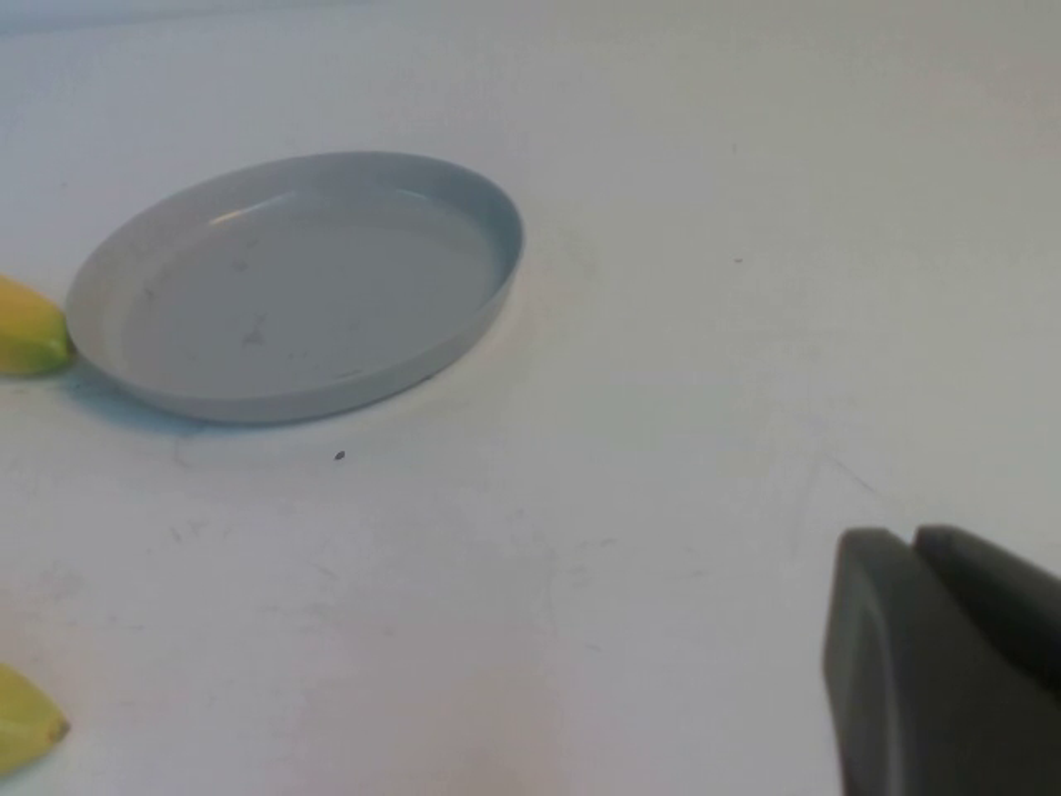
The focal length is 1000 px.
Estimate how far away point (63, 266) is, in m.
0.471
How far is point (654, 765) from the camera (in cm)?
25.3
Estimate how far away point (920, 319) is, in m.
0.381
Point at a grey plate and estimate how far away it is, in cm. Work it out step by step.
Position in the image: (295, 289)
Edge pixels: (72, 333), (521, 244)
Size in pixels = sqrt((521 - 72)**2 + (333 - 244)**2) = 458 px
Physical size ~ 18.4 cm
Depth = focal length * physical size / size in pixels = 1000 * 18.4 / 458 = 40.2 cm
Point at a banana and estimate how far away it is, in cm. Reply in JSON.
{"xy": [35, 344], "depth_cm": 39.2}
